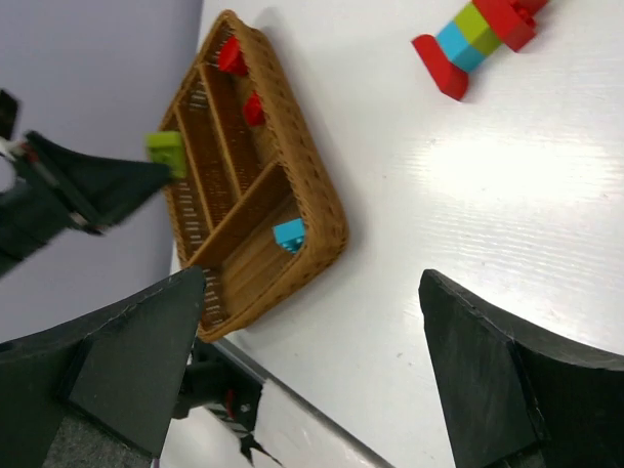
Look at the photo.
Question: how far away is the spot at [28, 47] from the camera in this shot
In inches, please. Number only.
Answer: 25

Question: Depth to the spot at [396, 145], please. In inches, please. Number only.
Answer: 16

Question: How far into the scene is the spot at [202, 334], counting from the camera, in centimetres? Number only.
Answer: 57

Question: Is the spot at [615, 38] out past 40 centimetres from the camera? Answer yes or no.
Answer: no

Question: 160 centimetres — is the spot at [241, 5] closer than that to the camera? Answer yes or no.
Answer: yes

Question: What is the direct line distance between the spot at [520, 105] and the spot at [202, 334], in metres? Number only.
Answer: 0.47

